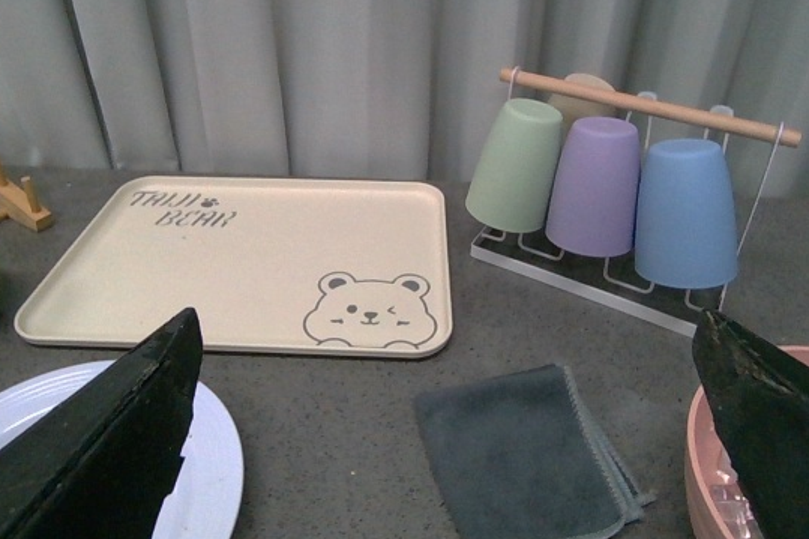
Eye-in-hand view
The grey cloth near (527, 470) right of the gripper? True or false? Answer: true
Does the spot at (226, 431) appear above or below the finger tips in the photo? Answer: below
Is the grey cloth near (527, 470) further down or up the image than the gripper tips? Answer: down
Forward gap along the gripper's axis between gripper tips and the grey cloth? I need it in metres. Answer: 0.169 m
